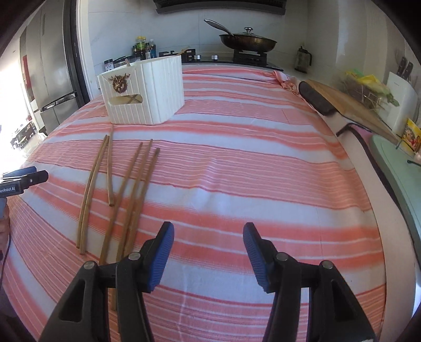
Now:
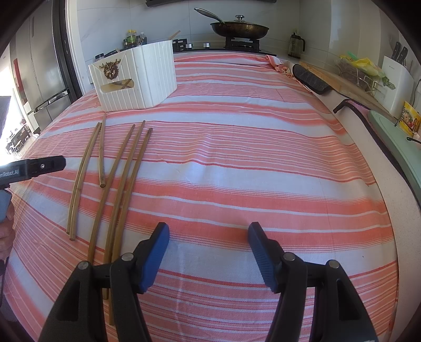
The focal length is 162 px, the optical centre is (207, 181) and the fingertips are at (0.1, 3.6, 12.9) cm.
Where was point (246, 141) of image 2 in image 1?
[249, 168]
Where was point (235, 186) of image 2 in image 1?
[237, 214]
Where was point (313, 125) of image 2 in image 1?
[315, 150]
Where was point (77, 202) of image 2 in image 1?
[86, 217]
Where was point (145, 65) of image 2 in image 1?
[154, 82]
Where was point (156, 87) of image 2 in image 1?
[164, 104]
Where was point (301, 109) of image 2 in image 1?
[305, 132]
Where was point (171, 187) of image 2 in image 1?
[178, 212]
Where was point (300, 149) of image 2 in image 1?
[300, 177]
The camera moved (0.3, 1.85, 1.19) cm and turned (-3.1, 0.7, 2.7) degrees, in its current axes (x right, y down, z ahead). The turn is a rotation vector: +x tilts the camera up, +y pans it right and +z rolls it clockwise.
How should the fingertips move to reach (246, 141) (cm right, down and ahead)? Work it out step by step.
In image 1: (249, 168)
Lens distortion: too large to triangulate
Estimated depth: about 19.0 cm
Right of the camera: about 4.7 cm
Down from the camera: about -4.9 cm
Offset = (right, down, depth) - fingertips = (4.7, -4.9, 19.0) - (0.1, 3.6, 12.9) = (4.6, -8.5, 6.1) cm
Between the fingers? no
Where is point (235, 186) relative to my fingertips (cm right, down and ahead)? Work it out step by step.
In image 1: (237, 214)
Lens distortion: small
Without the rotation = (237, 214) rotated by (3.1, -0.7, -2.7) degrees = (236, 204)
Shift in y = 204 - 186 = 18 px
Pixels from centre = 204 - 181 = 23 px
Depth = (focal length * move down - pixels from centre * move ahead) / shift = (162 * 1.85 - 23 * 1.19) / 18 = (299.7 - 27.37) / 18 = 272.33 / 18 = 15.1 cm
Right of the camera = (x - centre x) * depth / focal length = (235 - 207) * 15.1 / 162 = 2.6 cm
Down from the camera = (y - centre y) * depth / focal length = (186 - 181) * 15.1 / 162 = 0.5 cm
Offset = (right, down, depth) - fingertips = (2.6, 0.5, 15.1) - (0.1, 3.6, 12.9) = (2.5, -3.1, 2.2) cm
Between the fingers? no
